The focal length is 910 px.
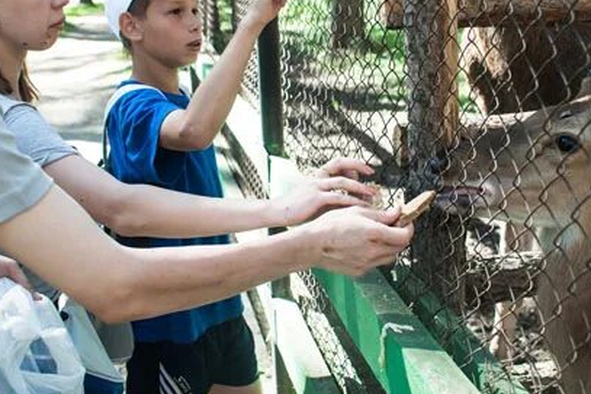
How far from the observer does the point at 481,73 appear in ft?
14.7

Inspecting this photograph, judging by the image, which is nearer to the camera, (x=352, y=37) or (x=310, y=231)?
(x=310, y=231)

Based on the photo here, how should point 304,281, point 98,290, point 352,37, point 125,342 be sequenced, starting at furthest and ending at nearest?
point 352,37, point 304,281, point 125,342, point 98,290

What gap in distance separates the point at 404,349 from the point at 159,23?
61.7 inches

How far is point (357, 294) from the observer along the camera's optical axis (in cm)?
269

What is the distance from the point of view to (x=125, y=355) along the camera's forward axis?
10.2ft

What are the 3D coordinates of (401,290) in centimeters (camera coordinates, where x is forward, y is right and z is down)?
(285, 33, 29)

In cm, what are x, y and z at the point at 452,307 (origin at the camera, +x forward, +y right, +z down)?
(282, 48, 34)

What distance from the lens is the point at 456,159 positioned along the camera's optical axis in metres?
2.68

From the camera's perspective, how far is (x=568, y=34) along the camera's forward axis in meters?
4.55

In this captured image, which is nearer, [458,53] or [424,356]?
[424,356]

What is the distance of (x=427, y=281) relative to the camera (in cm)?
284

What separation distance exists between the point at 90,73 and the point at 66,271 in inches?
561

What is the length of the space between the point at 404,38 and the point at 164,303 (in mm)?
1165

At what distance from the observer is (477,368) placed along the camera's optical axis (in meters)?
2.37

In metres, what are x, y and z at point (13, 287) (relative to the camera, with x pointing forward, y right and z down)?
(2.10, -0.63, 0.20)

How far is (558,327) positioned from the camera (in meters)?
3.30

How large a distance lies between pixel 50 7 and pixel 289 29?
1.94 metres

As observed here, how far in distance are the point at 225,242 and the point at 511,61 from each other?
5.01 ft

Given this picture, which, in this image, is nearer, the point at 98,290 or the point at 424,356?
the point at 98,290

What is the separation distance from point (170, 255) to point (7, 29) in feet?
4.18

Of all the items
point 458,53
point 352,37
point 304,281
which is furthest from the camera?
point 352,37

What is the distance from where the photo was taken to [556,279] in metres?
3.34
